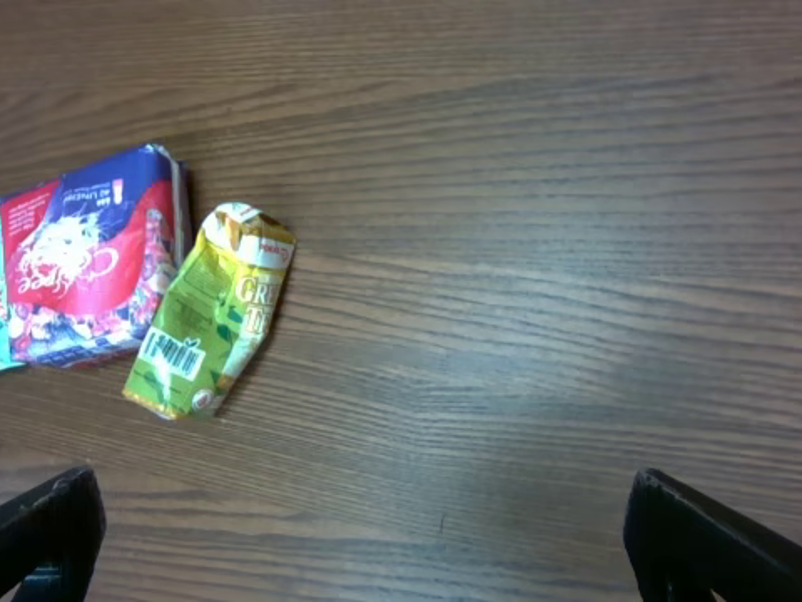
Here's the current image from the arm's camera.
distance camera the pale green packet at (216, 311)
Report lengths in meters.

Roughly 0.334m.

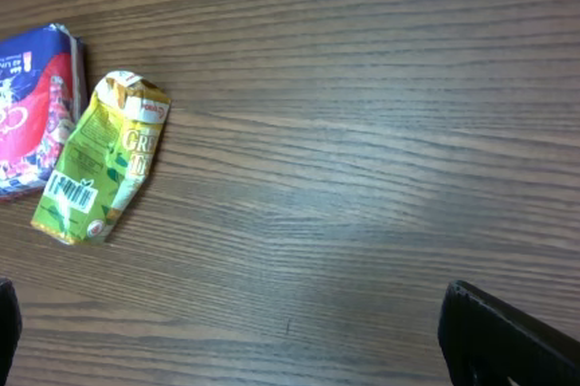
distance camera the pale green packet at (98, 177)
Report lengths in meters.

Roughly 0.328m.

